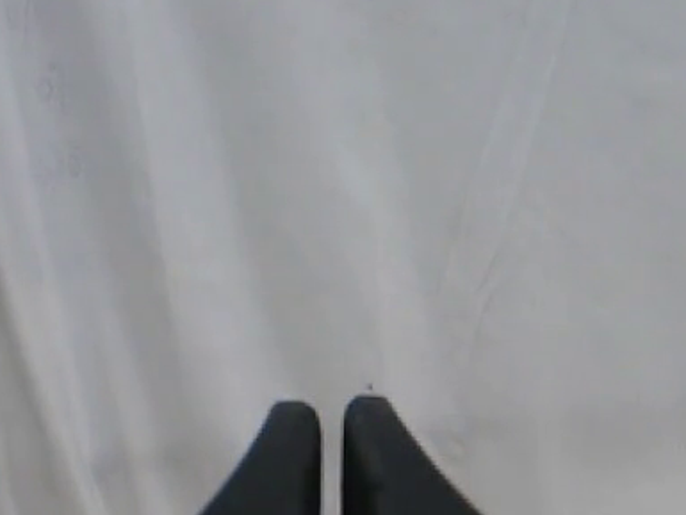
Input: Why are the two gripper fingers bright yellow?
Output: They aren't yellow; they're dark, nearly black.
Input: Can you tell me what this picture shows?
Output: Two dark gripper fingers point up from the bottom edge in front of a pale, softly creased cloth-like surface that fills the view.
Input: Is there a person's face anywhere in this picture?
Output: No, there isn't.
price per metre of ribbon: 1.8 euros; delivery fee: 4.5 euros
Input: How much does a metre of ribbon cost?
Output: 1.8 euros
Input: Could you figure out which of the point at (150,334) and the point at (622,120) is farther away?
Output: the point at (150,334)
Input: What's the camera's distance to the point at (61,127)?
Output: about 73.1 cm
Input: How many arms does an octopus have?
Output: An octopus has eight arms.
